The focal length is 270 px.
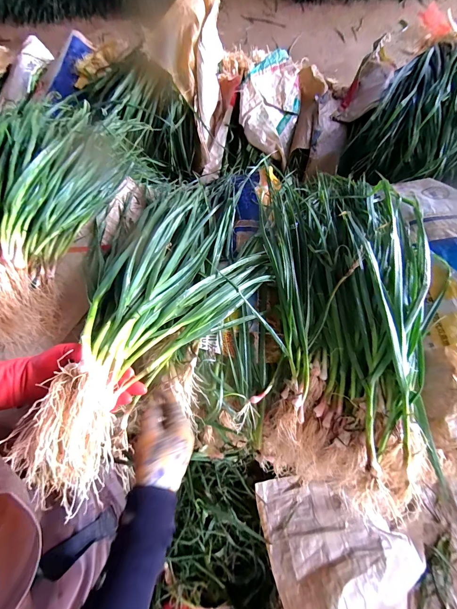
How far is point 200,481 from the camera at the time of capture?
0.909m

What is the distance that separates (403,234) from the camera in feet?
1.830

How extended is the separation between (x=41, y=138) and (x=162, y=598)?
4.462 ft

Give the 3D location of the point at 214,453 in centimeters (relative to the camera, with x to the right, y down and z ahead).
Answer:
(-2.7, 29.8, 54.5)

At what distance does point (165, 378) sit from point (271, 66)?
3.703 ft

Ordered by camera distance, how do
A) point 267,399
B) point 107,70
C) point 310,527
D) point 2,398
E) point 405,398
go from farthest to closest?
point 107,70, point 310,527, point 267,399, point 405,398, point 2,398

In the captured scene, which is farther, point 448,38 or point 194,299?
point 448,38

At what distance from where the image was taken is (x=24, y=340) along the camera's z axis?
57.9 centimetres

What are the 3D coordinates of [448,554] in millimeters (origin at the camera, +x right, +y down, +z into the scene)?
(798, 907, 995)

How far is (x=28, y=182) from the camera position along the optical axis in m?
0.577

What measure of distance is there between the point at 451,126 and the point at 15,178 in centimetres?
107.3

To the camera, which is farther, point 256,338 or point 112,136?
point 112,136

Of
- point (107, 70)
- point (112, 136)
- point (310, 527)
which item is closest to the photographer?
point (112, 136)

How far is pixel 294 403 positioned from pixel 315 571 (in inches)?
26.12

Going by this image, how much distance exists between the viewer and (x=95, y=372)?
34.6 centimetres

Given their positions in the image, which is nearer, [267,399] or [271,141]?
[267,399]

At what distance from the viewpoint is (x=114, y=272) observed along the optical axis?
477mm

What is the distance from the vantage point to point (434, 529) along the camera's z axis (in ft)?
3.311

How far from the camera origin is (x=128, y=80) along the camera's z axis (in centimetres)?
87.1

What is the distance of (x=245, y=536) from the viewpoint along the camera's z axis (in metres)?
0.828

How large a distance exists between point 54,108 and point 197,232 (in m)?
0.542

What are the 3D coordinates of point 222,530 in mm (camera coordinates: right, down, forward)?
(-16, 702, 851)

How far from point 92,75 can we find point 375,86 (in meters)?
0.988
